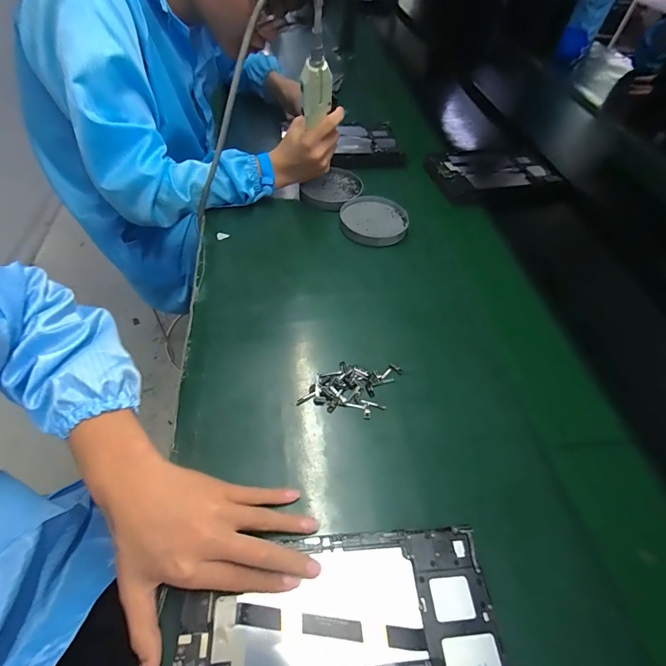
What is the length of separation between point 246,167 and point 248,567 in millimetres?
561

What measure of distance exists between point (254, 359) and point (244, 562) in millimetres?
217

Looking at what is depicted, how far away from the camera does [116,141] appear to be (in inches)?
20.65

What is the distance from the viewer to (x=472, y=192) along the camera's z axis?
708 millimetres

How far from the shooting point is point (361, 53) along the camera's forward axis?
1205 millimetres

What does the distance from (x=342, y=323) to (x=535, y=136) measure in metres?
1.464

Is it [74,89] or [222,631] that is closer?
[222,631]

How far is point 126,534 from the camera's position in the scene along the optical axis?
0.915ft

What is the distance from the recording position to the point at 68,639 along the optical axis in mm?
286

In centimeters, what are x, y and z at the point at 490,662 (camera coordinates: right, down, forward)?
(11.7, 24.3, 27.1)

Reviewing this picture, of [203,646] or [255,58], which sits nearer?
[203,646]

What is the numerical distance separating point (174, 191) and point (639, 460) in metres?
0.711

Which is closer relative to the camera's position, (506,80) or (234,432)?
(234,432)

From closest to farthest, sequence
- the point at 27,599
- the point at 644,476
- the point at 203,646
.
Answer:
the point at 203,646
the point at 27,599
the point at 644,476

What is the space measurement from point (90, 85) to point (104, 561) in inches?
23.04

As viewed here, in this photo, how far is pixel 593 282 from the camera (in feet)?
2.083

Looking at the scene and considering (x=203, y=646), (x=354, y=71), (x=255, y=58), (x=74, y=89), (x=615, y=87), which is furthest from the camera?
(x=615, y=87)

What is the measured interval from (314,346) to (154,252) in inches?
19.44

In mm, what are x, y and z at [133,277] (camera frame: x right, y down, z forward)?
(-428, -119, 787)

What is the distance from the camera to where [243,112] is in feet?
3.103

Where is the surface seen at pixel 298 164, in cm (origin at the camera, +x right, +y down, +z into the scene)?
(-5.7, -27.9, 60.6)

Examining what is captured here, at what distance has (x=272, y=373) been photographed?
1.403 ft

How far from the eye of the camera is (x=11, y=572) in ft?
0.908
